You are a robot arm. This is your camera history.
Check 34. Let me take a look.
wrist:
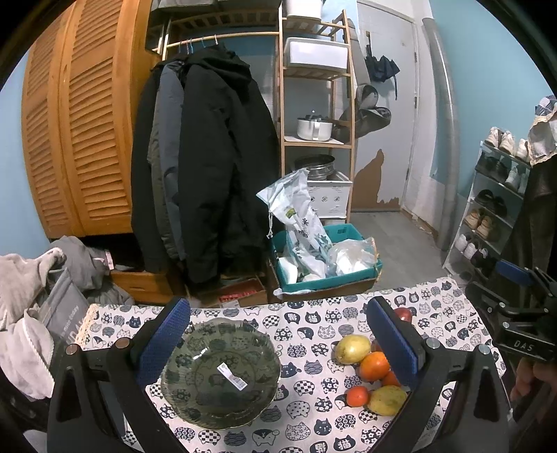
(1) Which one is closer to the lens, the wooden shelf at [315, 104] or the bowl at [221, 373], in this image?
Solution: bowl
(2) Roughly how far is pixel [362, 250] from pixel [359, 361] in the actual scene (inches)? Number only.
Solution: 15.4
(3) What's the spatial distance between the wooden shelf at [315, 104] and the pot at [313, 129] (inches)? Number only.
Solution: 11.9
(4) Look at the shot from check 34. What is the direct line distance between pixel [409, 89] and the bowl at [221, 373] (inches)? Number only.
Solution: 84.3
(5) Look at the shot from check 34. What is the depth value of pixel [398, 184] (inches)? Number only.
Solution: 67.9
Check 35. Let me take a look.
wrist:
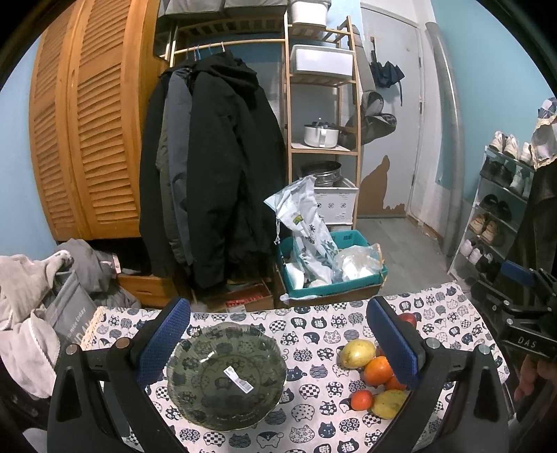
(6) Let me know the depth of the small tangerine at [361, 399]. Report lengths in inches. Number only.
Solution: 11.1
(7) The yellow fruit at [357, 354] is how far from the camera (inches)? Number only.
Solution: 13.7
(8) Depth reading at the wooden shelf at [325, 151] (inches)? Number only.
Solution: 30.6
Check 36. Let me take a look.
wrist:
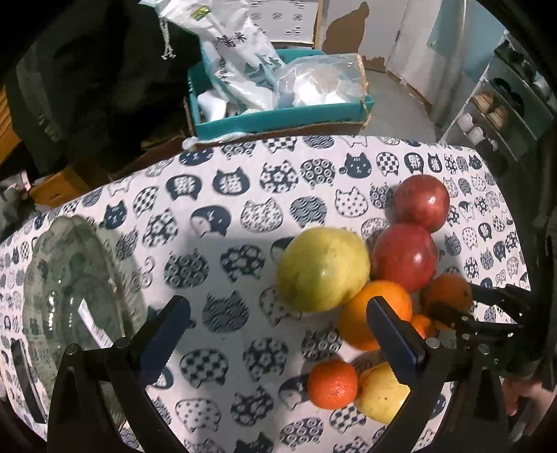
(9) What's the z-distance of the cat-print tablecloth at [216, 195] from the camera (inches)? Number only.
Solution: 8.2
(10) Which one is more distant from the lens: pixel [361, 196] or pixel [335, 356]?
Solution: pixel [361, 196]
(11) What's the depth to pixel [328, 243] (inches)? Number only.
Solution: 5.7
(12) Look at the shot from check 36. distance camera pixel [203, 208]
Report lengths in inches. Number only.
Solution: 7.9
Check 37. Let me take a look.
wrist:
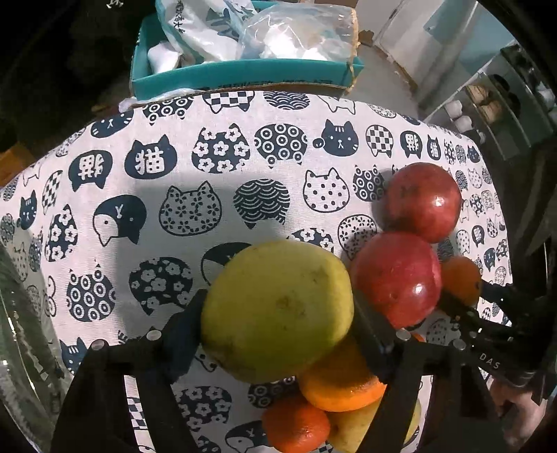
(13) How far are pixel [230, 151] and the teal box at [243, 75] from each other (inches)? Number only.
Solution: 6.3
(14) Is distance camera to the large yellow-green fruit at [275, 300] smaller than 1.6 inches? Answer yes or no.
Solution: no
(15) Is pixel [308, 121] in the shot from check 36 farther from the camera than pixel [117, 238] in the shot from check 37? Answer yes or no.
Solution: yes
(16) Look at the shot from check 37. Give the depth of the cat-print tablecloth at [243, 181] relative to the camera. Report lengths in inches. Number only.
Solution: 5.7
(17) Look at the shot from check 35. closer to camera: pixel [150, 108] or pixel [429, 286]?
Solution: pixel [150, 108]
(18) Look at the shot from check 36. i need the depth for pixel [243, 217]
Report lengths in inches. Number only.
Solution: 8.2
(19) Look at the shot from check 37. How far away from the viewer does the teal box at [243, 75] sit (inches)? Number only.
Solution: 8.4
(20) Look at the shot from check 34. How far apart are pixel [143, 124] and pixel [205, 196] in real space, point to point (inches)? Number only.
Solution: 12.6
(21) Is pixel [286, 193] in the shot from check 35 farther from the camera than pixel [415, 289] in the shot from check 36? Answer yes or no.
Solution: yes
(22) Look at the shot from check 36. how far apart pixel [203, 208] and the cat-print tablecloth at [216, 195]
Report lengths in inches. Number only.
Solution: 0.8
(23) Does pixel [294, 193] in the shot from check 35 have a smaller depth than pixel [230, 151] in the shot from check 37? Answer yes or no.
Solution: no
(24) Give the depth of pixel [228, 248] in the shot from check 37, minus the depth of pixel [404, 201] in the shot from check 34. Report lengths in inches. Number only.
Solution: -65.0
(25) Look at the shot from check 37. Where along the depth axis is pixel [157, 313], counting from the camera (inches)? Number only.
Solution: 4.3
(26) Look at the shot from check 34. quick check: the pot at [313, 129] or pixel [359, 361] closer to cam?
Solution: pixel [359, 361]
